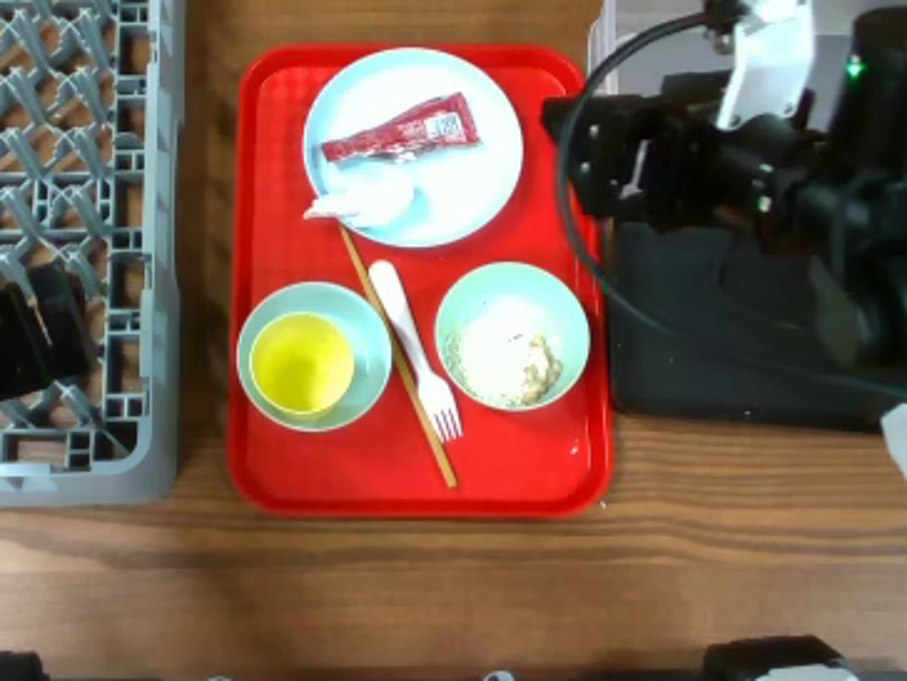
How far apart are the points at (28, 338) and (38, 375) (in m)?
0.02
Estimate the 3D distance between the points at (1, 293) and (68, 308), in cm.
4.0
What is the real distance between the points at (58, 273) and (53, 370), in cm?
5.7
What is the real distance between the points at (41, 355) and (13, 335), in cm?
1.9
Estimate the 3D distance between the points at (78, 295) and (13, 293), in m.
0.09
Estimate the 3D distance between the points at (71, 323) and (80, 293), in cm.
6.8
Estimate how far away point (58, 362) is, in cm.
67.1
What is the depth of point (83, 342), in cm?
66.6
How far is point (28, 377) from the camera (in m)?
0.65
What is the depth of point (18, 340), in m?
0.65
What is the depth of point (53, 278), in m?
0.66
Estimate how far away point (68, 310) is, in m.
0.66
